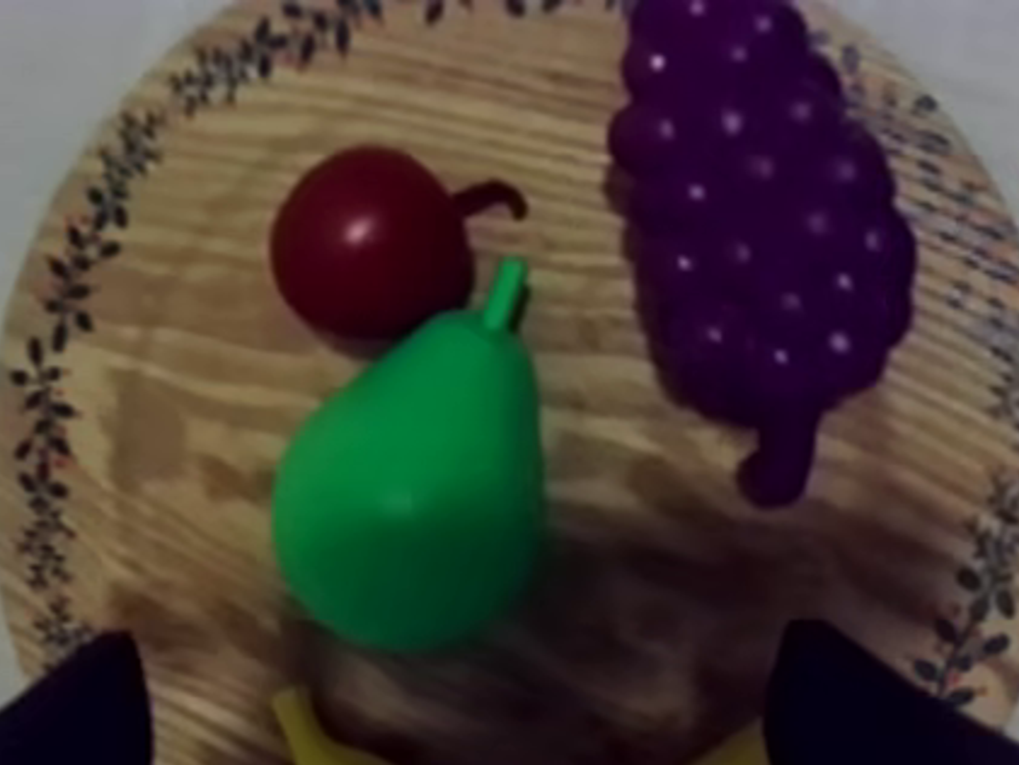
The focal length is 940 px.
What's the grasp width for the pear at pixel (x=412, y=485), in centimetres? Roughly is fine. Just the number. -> 6
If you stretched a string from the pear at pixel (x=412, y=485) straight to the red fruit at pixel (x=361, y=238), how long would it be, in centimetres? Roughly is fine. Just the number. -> 6
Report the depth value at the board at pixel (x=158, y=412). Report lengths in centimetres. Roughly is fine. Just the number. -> 28
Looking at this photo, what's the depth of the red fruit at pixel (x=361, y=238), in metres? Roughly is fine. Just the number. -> 0.22
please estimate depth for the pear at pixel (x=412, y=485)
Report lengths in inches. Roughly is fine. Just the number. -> 8
